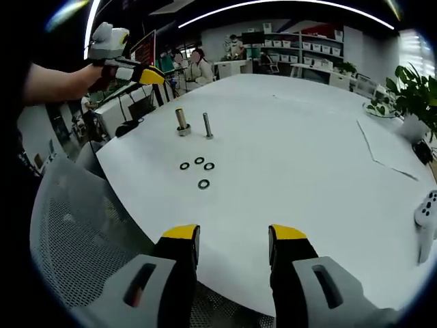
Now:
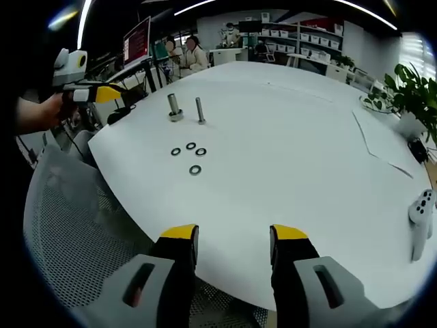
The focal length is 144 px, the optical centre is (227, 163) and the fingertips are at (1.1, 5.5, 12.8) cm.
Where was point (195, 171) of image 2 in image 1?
[204, 185]
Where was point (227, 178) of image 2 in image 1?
[234, 191]
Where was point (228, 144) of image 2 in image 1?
[235, 158]
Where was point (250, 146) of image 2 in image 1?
[257, 159]
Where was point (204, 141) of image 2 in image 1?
[212, 155]
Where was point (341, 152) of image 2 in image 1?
[345, 161]
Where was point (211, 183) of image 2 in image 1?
[219, 196]
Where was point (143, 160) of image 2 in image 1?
[152, 173]
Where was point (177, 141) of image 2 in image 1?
[185, 155]
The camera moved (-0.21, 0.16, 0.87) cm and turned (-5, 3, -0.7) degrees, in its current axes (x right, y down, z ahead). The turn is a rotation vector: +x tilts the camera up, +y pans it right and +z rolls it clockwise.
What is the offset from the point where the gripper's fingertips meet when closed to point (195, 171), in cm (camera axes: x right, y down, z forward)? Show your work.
In image 1: (204, 185)
Lens distortion: small
Without the rotation = (204, 185) rotated by (5, -3, 0.7) degrees = (196, 172)
Disparity in x = 196 − 195 = 1 px, too small to triangulate
Depth ≈ 21.4 cm
Right of the camera = (x − centre x) × depth / focal length = (195 − 227) × 21.4 / 144 = -4.8 cm
Down from the camera = (y − centre y) × depth / focal length = (171 − 163) × 21.4 / 144 = 1.2 cm
From the fingertips = (right, down, depth) − fingertips = (-4.8, 1.2, 21.4) − (1.1, 5.5, 12.8) = (-5.9, -4.3, 8.6) cm
Between the fingers? no
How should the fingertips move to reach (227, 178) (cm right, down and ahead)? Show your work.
In image 1: (234, 191)
Lens distortion: small
Without the rotation = (234, 191) rotated by (5, -3, 0.7) degrees = (226, 178)
Disparity in x = 226 − 227 = -1 px, too small to triangulate
Depth ≈ 20.2 cm
Right of the camera = (x − centre x) × depth / focal length = (227 − 227) × 20.2 / 144 = 0.0 cm
Down from the camera = (y − centre y) × depth / focal length = (178 − 163) × 20.2 / 144 = 2.1 cm
From the fingertips = (right, down, depth) − fingertips = (0.0, 2.1, 20.2) − (1.1, 5.5, 12.8) = (-1.1, -3.4, 7.4) cm
Between the fingers? no
